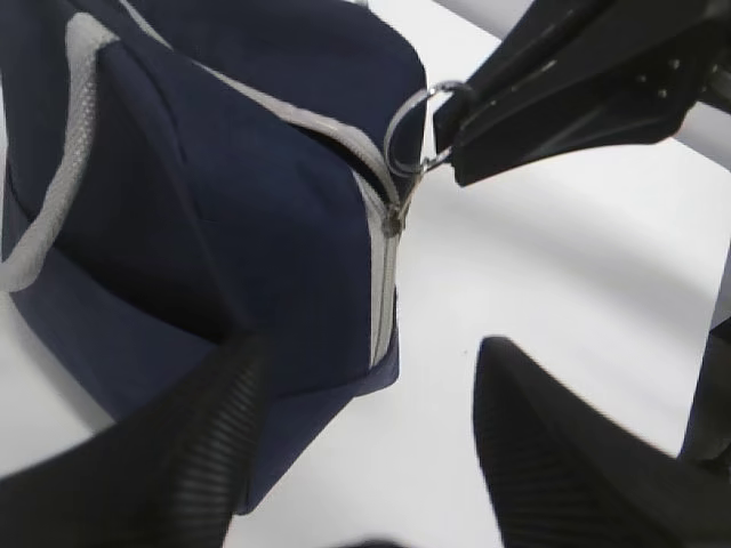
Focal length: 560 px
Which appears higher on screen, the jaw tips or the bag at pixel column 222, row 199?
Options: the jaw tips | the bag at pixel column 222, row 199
the bag at pixel column 222, row 199
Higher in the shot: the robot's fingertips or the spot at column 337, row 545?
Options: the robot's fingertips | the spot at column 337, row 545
the robot's fingertips
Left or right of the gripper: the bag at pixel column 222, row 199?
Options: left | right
left
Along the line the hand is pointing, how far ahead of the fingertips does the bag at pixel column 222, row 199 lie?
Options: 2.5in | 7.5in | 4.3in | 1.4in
2.5in
